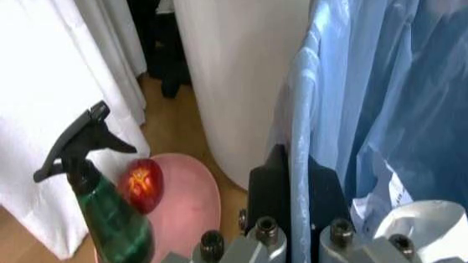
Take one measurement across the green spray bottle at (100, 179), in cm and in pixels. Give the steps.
True size: about 19.4 cm
Edges: (62, 133), (153, 242)
Apparent size = sqrt((153 - 62)^2 + (242 - 133)^2) = 142 px
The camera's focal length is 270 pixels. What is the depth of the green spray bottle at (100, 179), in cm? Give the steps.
Distance from the camera = focal length * true size / apparent size = 270 * 19.4 / 142 = 36.9 cm
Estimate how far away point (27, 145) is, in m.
0.34
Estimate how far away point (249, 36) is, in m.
0.30
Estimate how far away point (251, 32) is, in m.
0.30
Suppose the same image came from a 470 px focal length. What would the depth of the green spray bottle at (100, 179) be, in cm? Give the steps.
Distance from the camera = focal length * true size / apparent size = 470 * 19.4 / 142 = 64.2 cm
